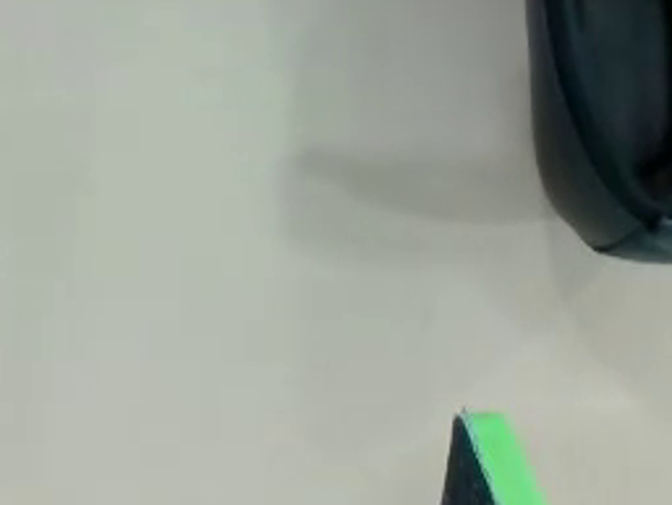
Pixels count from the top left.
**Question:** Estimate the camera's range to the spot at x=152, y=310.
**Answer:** 35.2 cm

